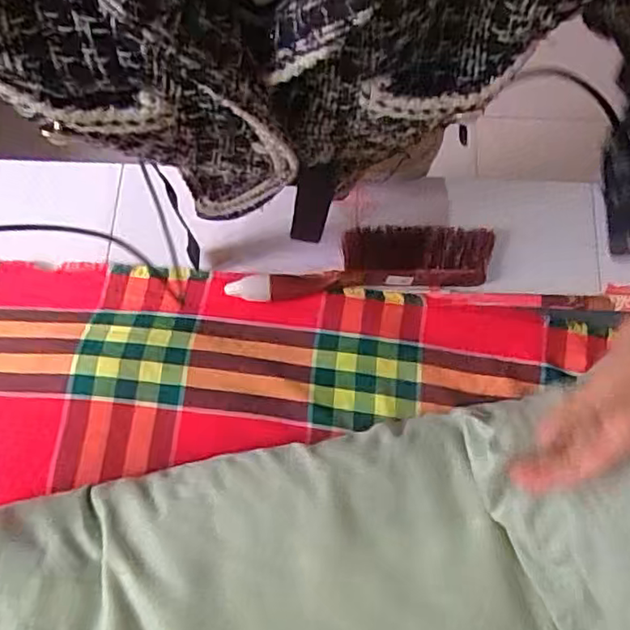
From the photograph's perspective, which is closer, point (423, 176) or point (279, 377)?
point (279, 377)

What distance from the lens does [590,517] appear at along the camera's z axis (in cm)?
43.6

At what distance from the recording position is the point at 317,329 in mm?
692

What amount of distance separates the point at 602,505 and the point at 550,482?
0.046m

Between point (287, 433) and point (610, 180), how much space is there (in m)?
0.401

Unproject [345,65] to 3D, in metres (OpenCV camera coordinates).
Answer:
(0.014, -0.111, 0.269)

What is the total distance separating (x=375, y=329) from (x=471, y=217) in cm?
20.4

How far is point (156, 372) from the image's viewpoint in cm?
67.0

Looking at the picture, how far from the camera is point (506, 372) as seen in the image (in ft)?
2.167

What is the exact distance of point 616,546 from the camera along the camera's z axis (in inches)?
16.77

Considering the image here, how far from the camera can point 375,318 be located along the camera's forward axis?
699 mm

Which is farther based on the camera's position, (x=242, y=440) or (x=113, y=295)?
(x=113, y=295)

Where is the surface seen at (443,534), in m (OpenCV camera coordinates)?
(0.103, 0.176, 0.485)

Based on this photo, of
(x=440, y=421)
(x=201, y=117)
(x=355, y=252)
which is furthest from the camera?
(x=355, y=252)

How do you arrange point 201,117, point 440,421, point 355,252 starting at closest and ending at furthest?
point 201,117
point 440,421
point 355,252

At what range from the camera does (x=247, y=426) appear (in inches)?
25.55

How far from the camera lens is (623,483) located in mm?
433

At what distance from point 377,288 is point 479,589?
1.148ft

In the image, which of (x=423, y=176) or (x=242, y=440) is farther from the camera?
(x=423, y=176)

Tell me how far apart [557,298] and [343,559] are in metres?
0.415

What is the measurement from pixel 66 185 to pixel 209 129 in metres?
0.536

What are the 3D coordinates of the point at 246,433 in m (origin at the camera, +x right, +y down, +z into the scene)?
(-0.071, 0.124, 0.646)

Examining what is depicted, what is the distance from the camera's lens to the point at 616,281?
0.724 m
